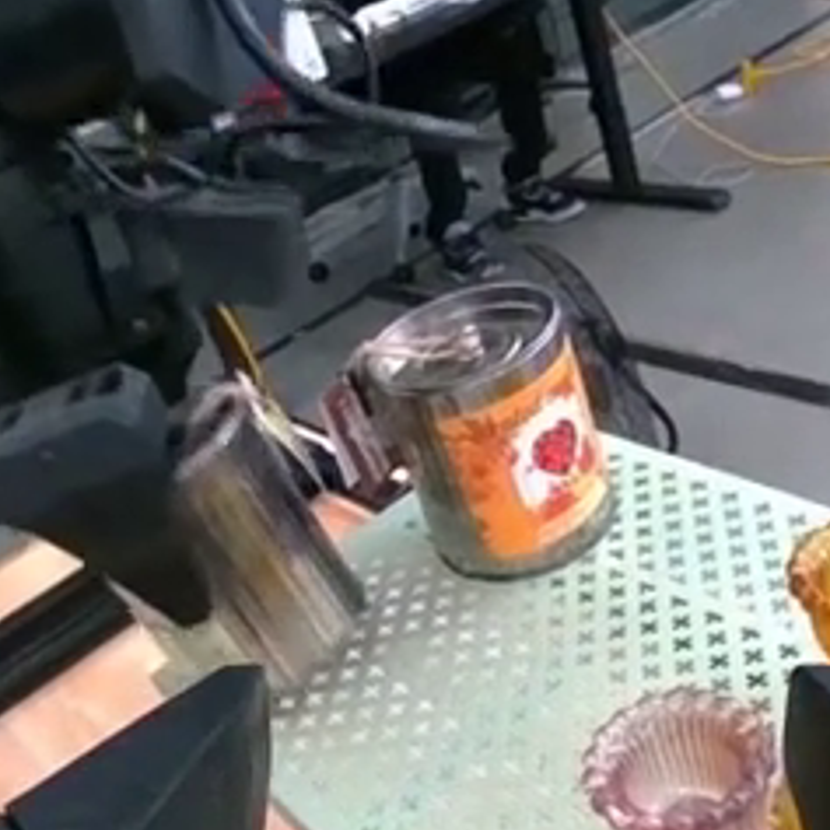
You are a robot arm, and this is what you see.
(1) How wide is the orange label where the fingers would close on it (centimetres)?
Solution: Around 5.5cm.
